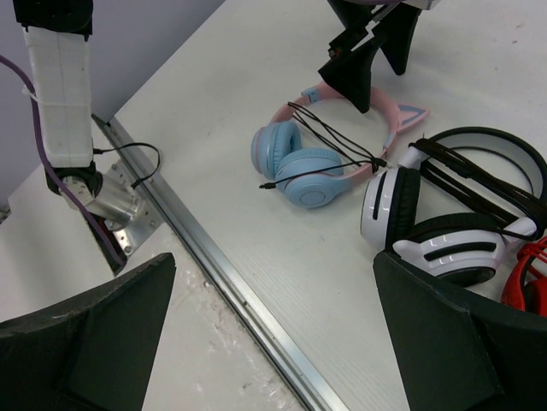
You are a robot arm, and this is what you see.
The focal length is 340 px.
Q: left or right of the jaws: the headphones at x=458, y=247
Answer in JSON.
A: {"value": "right"}
Q: How far is the pink headband at x=402, y=116 beyond where the jaws currently end, along the gripper axis, in cm? Answer in JSON.
A: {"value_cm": 30.0}
Q: In this wrist-cam shot, is the pink headband at x=402, y=116 on the left or the right side of the fingers? Answer in JSON.
A: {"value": "right"}
Q: In gripper-forward terms, how far away is the headphones at x=458, y=247 from the tips, in cm? Answer in JSON.
A: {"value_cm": 8.6}
